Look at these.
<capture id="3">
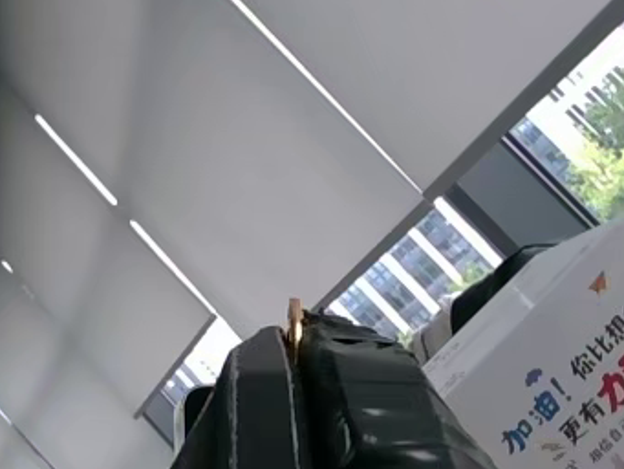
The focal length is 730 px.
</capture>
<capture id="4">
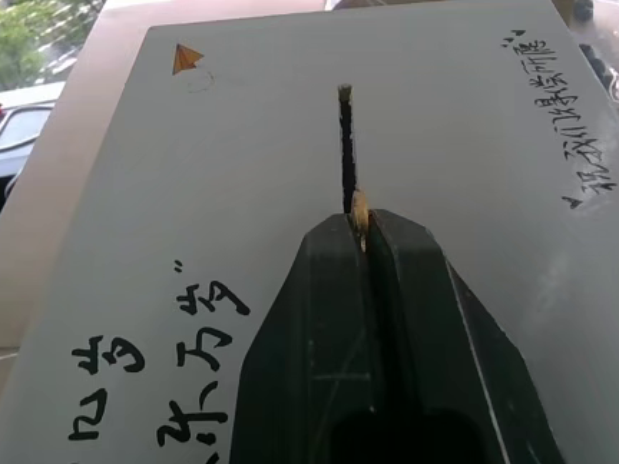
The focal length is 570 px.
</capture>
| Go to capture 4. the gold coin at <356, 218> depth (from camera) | 3.6 inches. |
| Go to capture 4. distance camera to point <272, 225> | 4.4 inches. |
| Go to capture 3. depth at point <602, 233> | 18.1 inches. |
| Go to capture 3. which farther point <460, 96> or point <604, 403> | Point <460, 96>. |
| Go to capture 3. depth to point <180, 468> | 2.6 inches. |
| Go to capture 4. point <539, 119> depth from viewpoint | 5.0 inches. |
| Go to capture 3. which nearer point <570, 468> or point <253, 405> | Point <253, 405>. |
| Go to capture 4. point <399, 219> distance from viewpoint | 3.4 inches. |
